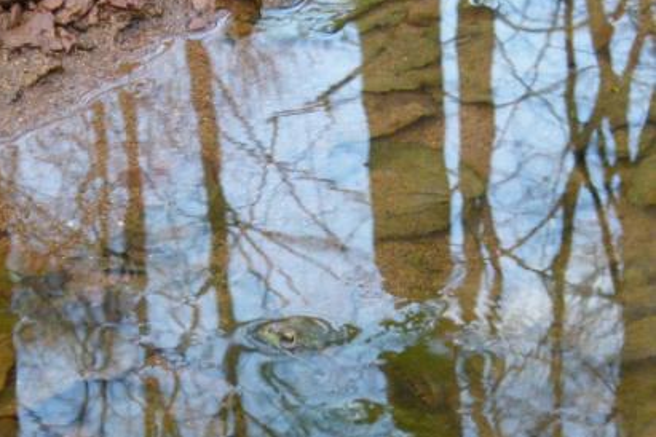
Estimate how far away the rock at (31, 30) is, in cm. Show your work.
Endpoints: (1, 36), (58, 36)
Real span ≈ 24.7 cm
Span in pixels = 58 - 1 = 57 px
Focal length ≈ 1080 px
Depth = focal length · real span / span in pixels = 1080 · 24.7 / 57 = 468.0 cm
